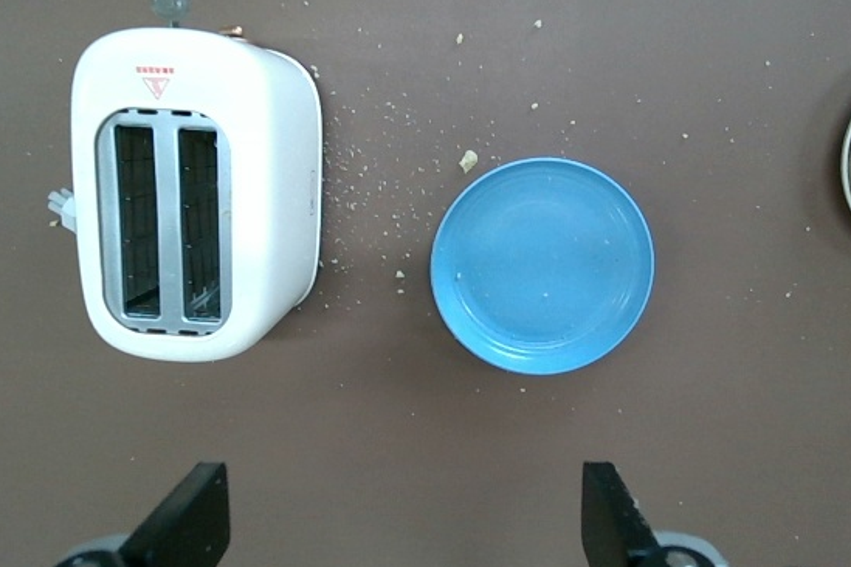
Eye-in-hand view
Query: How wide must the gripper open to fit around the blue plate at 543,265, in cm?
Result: about 19.8 cm
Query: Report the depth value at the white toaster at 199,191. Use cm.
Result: about 41.2 cm
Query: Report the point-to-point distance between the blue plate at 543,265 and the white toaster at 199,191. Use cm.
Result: about 30.0 cm
